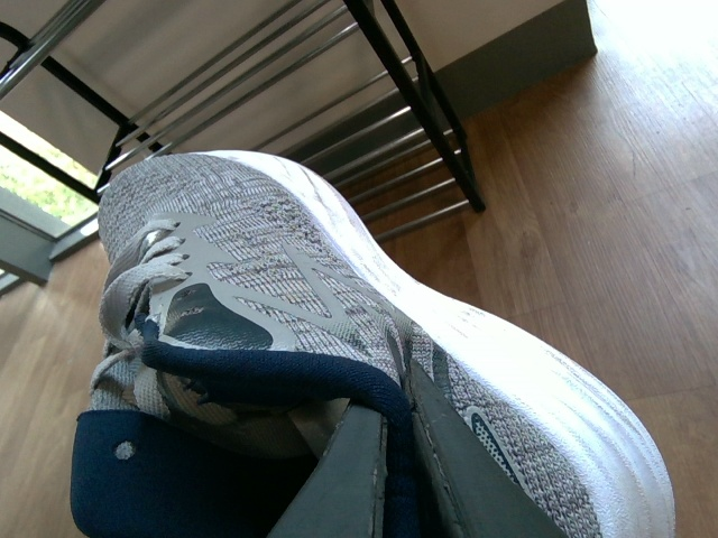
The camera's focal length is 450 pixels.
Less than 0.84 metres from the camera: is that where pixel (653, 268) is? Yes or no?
yes
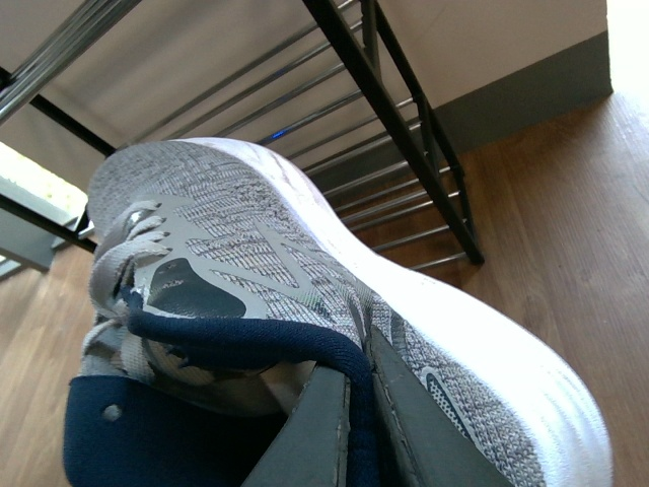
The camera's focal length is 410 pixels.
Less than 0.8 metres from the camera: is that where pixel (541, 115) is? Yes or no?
yes
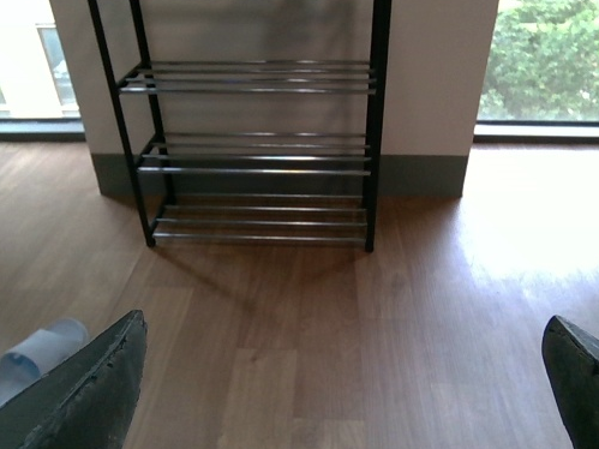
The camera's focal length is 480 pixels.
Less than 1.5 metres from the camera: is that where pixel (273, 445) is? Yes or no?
yes
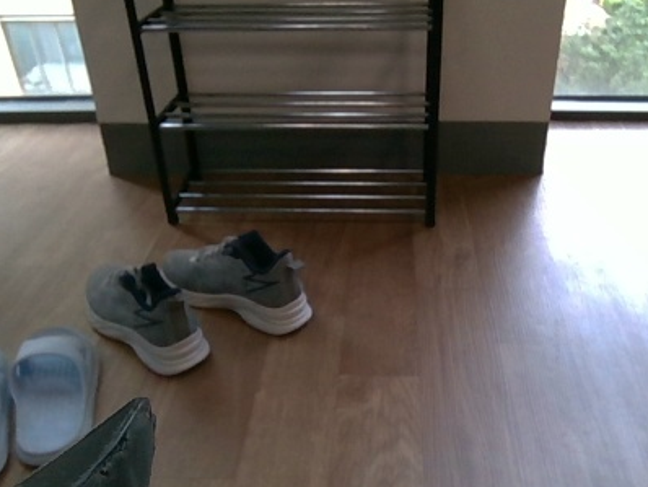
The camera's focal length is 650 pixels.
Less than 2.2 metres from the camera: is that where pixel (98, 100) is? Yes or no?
yes
